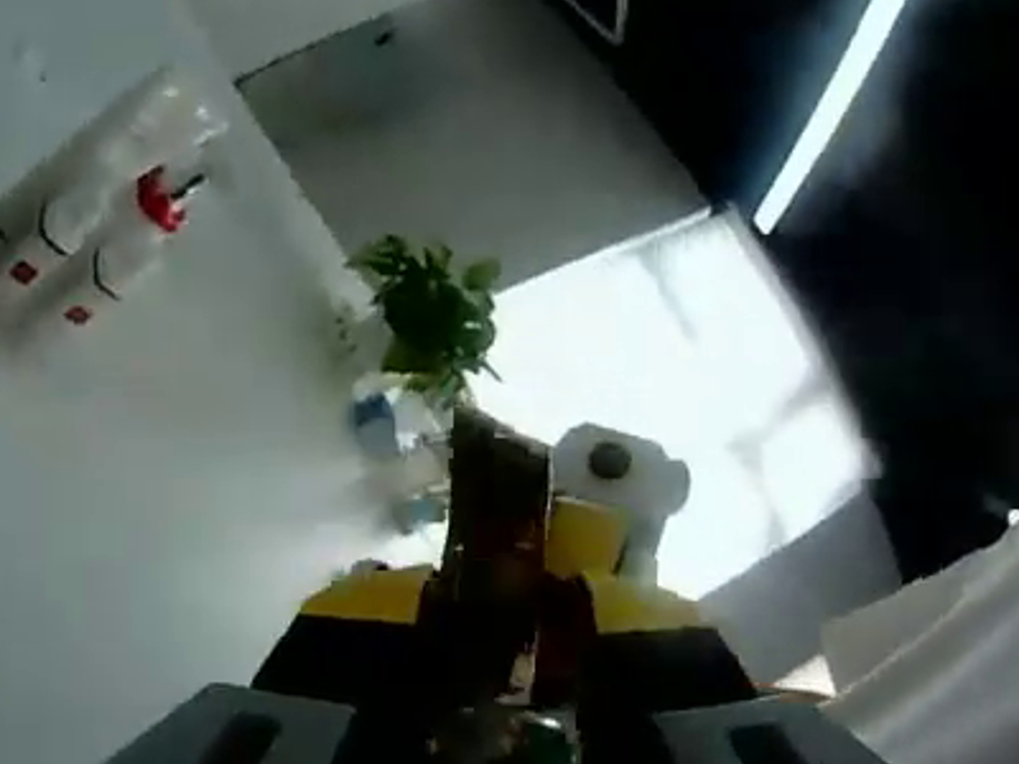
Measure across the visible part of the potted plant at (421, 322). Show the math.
True span ~ 31.4 cm
Edges: (418, 392), (425, 245)
Span in pixels = sqrt((425 - 418)**2 + (392 - 245)**2) = 147 px
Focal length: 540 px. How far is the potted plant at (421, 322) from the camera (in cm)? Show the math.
Distance from the camera = focal length * true span / span in pixels = 540 * 31.4 / 147 = 115.3 cm
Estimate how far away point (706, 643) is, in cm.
7.2
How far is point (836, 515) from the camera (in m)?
2.343
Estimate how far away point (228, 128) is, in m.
0.843
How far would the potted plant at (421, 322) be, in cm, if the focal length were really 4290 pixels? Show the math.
Distance from the camera = focal length * true span / span in pixels = 4290 * 31.4 / 147 = 916.4 cm
